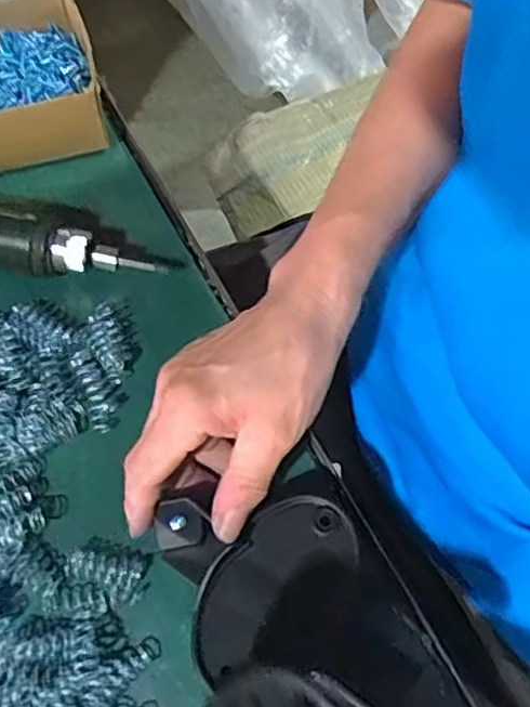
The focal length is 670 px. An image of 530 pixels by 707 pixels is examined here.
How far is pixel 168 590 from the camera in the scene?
1.142 ft

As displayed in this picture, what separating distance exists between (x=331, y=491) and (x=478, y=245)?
15.9cm

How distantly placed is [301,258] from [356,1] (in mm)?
834

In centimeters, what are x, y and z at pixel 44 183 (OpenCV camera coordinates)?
(-14.6, -11.3, 43.5)

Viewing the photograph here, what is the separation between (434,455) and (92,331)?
0.21 metres

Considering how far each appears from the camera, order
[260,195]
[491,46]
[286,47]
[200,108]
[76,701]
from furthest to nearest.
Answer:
[200,108] → [286,47] → [260,195] → [76,701] → [491,46]

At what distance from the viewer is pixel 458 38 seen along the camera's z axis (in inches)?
13.18

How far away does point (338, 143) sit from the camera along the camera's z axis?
631 millimetres

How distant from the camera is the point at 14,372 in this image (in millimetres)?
376

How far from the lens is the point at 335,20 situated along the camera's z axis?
0.99 meters

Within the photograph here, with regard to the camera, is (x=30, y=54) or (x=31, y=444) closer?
(x=31, y=444)

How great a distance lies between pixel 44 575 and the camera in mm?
346

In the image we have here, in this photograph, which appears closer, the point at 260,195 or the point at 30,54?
the point at 30,54

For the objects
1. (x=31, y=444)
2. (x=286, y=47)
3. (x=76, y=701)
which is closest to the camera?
(x=76, y=701)

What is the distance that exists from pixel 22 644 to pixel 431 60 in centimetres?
35.9

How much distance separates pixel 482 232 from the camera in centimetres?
28.7

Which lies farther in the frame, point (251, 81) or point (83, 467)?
point (251, 81)

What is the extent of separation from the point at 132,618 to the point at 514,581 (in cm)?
19.8

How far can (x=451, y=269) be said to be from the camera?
0.32 meters

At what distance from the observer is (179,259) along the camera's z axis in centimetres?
42.3

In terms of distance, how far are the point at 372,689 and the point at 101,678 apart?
132 mm

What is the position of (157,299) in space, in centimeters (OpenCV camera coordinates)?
(-6.7, -3.4, 41.0)

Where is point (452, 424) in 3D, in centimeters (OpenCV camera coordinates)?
(9.7, 3.6, 34.5)
